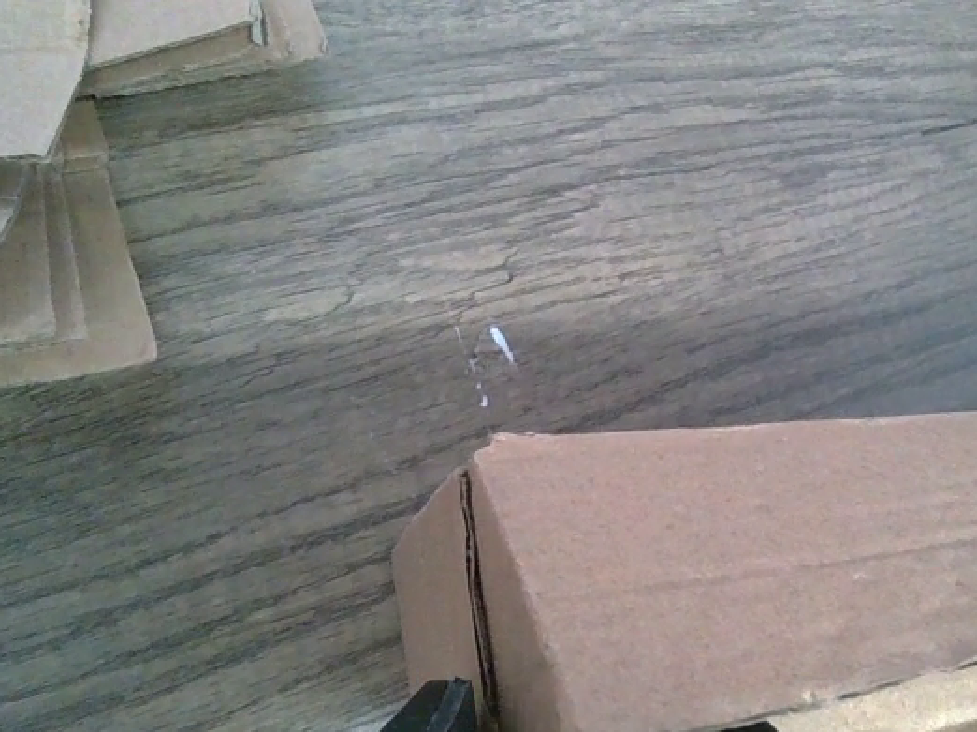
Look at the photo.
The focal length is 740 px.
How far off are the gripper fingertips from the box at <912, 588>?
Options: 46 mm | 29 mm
46 mm
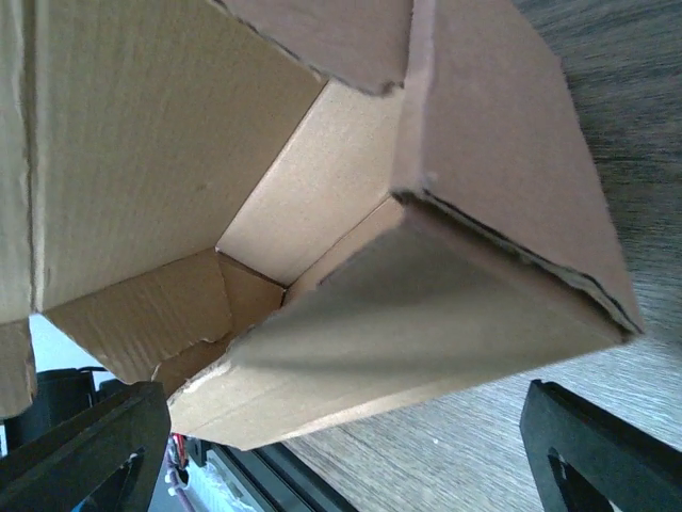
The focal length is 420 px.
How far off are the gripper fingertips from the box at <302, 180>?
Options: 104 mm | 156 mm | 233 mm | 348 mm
104 mm
